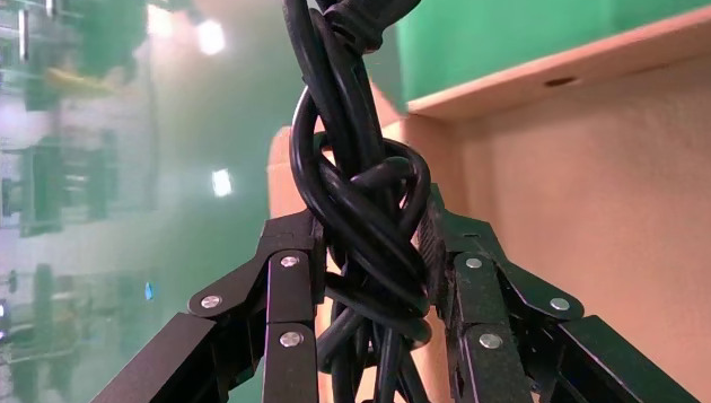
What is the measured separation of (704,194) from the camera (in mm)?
260

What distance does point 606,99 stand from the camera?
29.2 centimetres

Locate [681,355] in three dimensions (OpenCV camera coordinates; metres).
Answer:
(0.178, 0.084, 0.270)

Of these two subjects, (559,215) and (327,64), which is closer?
(327,64)

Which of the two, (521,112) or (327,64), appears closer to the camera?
(327,64)

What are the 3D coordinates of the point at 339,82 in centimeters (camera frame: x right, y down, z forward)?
(-0.5, -3.5, 14.3)

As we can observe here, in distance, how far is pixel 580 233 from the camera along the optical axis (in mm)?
304

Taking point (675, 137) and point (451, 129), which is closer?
point (675, 137)

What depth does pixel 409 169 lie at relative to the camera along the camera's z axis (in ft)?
0.487

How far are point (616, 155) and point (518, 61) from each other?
90 mm

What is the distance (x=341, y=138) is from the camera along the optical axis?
5.75 inches

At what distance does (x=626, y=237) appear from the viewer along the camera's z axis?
28.6 cm

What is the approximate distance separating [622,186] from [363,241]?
0.214m

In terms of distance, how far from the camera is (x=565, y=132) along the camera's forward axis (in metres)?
0.309

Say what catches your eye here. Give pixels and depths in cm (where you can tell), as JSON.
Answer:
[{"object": "box floor", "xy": [658, 202], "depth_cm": 27.5}, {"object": "looped black power cord", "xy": [363, 202]}]

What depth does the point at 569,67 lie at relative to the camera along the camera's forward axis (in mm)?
272

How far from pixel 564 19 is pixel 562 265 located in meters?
0.155

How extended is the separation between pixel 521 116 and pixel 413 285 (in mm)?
222
